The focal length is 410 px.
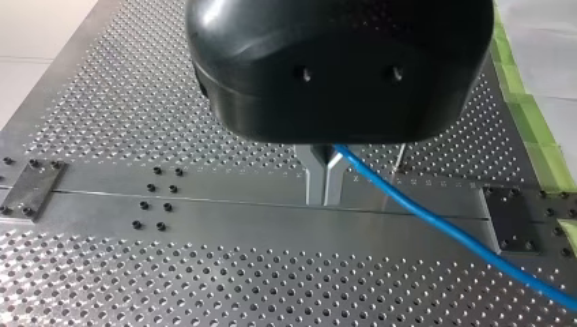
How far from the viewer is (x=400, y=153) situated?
56.5 centimetres

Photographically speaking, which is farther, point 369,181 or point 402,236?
point 369,181

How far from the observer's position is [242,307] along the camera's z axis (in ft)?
1.488

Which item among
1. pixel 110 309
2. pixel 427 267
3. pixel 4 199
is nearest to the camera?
pixel 110 309

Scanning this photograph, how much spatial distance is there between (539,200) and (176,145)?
1.678ft

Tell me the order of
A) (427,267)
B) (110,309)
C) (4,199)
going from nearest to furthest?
1. (110,309)
2. (427,267)
3. (4,199)

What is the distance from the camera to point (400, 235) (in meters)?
0.518

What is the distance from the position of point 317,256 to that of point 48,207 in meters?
0.351

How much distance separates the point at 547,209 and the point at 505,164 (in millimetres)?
85

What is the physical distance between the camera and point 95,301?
0.456m

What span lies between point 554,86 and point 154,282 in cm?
71.8

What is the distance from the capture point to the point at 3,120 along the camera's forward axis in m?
0.671

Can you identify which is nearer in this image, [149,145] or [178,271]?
[178,271]

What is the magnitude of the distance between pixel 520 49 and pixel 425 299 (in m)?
0.579

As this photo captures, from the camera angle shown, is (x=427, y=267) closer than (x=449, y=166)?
Yes

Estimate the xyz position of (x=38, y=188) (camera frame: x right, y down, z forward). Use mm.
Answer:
(-336, 16, 549)

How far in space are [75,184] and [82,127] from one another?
11.5cm

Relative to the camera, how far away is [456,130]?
644mm

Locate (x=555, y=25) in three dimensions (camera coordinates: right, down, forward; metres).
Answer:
(0.553, -0.318, 0.871)

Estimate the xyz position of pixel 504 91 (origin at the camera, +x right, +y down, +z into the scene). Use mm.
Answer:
(358, -143, 705)

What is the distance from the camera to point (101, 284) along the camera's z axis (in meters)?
0.469

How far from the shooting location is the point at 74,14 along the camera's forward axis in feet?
2.847

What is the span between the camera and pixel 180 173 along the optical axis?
0.574 metres
